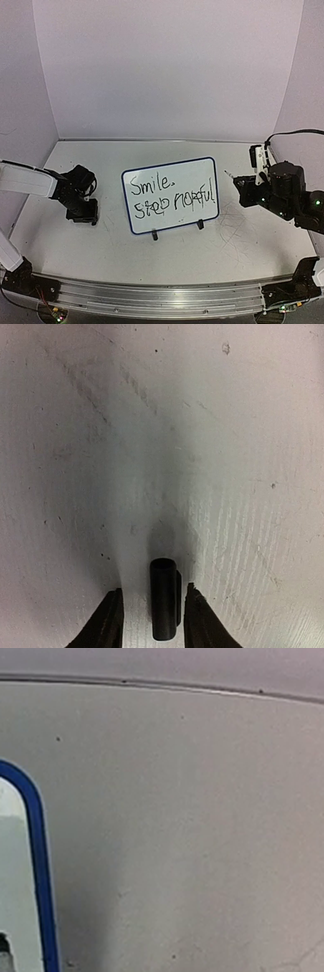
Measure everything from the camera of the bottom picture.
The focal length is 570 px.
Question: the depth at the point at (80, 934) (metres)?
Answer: About 0.378 metres

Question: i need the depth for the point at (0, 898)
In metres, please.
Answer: About 0.207 metres

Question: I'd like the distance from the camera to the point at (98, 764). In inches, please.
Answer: About 19.8 inches

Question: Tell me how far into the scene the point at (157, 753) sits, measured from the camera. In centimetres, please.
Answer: About 51.6 centimetres

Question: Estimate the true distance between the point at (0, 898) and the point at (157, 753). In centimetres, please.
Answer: About 32.6 centimetres

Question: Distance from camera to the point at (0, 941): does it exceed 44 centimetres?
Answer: No

